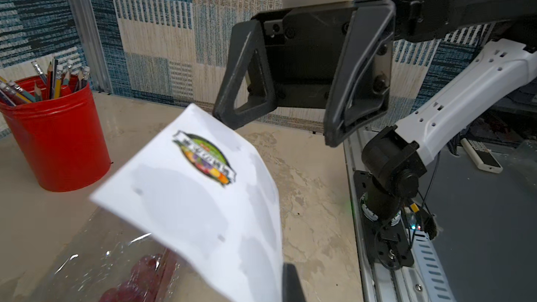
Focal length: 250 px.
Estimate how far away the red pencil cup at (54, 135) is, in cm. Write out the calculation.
Actual size: about 15.1 cm
Opposite edges: (44, 100), (70, 190)
Apparent size = sqrt((70 - 44)^2 + (190 - 100)^2) = 94 px
Distance from the camera = focal length * actual size / apparent size = 250 * 15.1 / 94 = 40.2 cm
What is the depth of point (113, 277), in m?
0.320
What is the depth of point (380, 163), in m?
0.377
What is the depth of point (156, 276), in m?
0.294
